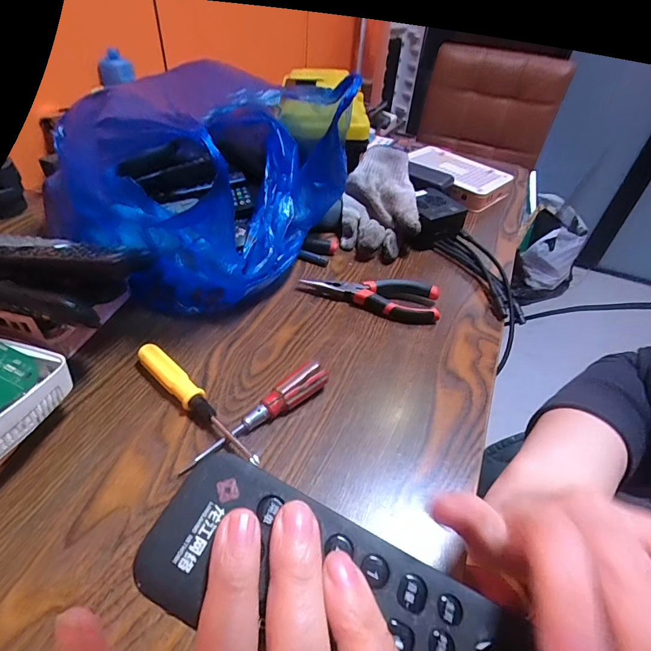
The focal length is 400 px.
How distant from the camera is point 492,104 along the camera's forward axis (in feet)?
3.224

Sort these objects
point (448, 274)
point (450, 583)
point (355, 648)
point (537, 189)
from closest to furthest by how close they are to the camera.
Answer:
point (355, 648)
point (450, 583)
point (448, 274)
point (537, 189)

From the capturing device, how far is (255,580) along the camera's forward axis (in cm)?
11.1

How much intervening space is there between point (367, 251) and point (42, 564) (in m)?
0.431

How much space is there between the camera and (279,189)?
0.505 m

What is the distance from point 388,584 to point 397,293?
1.214ft

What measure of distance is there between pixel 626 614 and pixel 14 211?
2.395 ft

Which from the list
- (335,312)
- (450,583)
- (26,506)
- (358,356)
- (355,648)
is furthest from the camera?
(335,312)

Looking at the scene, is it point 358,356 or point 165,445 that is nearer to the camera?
point 165,445

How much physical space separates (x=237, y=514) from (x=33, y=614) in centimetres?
21.3

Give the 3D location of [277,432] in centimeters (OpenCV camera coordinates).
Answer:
(-4.0, 8.9, 33.4)

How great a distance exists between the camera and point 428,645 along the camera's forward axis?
113mm

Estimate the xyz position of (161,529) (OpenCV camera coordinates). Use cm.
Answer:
(-4.9, 6.1, 12.0)

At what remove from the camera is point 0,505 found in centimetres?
27.5

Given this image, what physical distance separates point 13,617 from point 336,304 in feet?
1.169

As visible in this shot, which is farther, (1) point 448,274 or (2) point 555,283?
(2) point 555,283

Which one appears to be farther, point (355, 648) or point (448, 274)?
point (448, 274)

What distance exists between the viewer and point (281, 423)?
0.340 metres

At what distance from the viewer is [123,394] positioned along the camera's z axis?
34.7cm

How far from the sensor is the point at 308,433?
0.335 m

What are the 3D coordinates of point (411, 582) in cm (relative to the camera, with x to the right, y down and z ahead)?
(2.6, 7.9, 12.2)

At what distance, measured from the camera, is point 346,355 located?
1.323 feet

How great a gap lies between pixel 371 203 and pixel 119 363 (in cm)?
38.1
